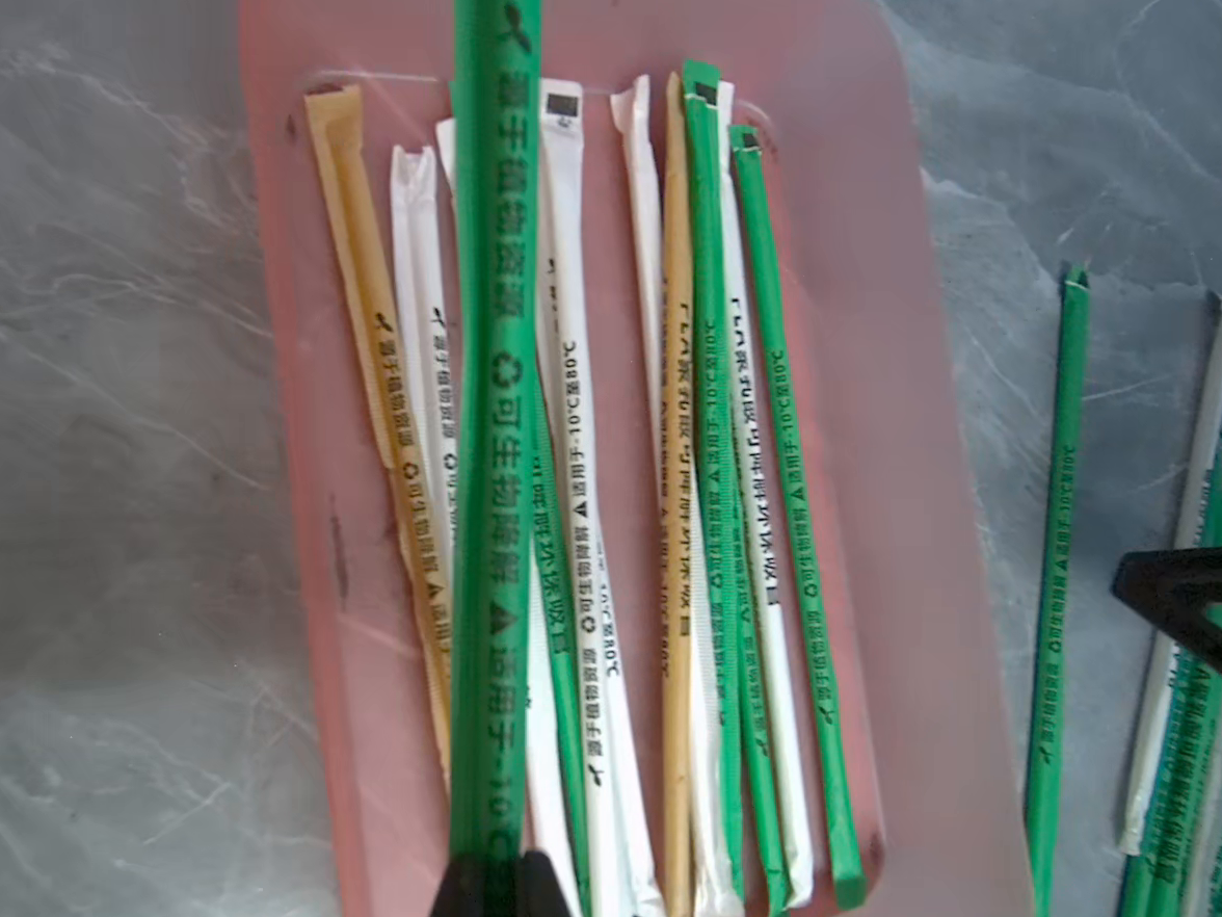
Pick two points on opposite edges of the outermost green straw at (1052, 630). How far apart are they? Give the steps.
Physical span ~ 23.3 cm
Opposite edges: (1036, 906), (1074, 268)
Span in pixels = sqrt((1074 - 1036)**2 + (906 - 268)**2) = 639 px
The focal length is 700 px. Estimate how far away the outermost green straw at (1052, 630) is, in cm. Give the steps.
Distance = focal length * physical span / span in pixels = 700 * 23.3 / 639 = 25.5 cm
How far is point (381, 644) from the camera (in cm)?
18.3
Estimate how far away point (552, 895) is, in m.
0.083
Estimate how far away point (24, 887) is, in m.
0.156
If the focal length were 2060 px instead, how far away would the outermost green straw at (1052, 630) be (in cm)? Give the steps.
Distance = focal length * physical span / span in pixels = 2060 * 23.3 / 639 = 75.1 cm
